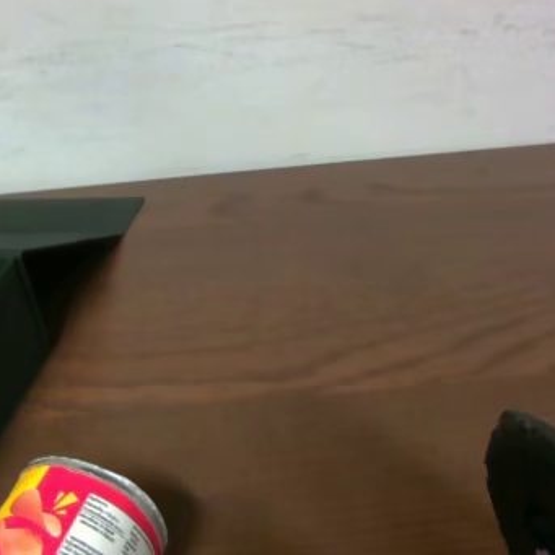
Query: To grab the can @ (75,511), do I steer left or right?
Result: left
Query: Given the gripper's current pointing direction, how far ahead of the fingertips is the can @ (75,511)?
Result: about 0.063 m
